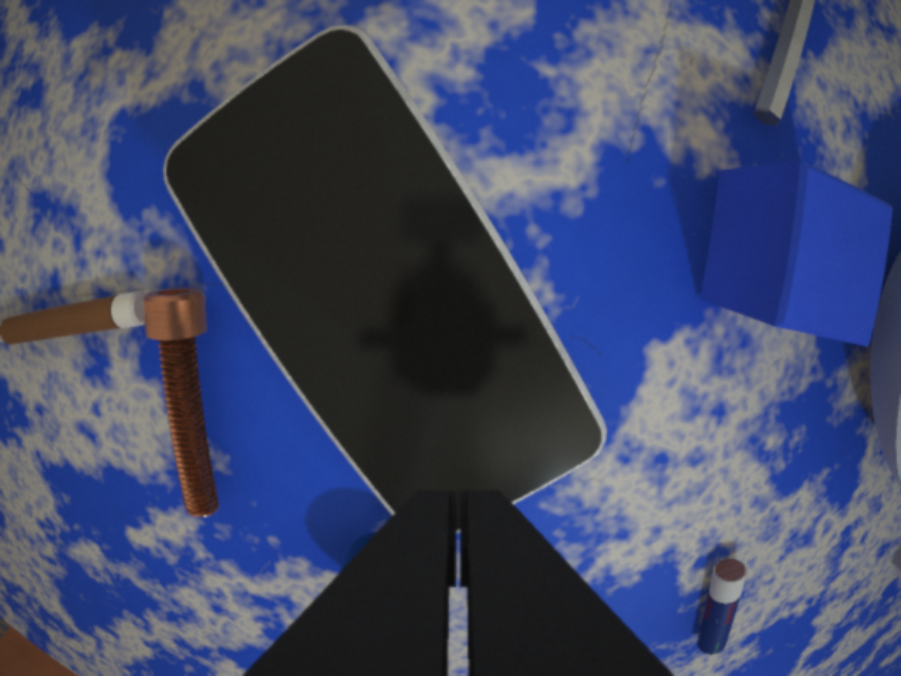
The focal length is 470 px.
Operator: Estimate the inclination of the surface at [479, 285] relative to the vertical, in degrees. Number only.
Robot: 90
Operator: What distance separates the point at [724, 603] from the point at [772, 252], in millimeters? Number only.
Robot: 141
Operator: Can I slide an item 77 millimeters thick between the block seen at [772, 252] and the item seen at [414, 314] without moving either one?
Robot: no
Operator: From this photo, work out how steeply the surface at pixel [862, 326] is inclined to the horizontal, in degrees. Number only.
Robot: 0
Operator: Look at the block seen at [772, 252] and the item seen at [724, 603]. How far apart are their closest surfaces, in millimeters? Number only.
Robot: 99
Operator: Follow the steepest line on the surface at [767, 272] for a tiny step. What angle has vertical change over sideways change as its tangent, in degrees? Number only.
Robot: 90
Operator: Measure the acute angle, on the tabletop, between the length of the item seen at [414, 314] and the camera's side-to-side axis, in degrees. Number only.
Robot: 58
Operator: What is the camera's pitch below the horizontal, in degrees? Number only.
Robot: 76
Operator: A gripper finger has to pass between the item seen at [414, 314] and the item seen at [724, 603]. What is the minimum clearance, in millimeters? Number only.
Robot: 85
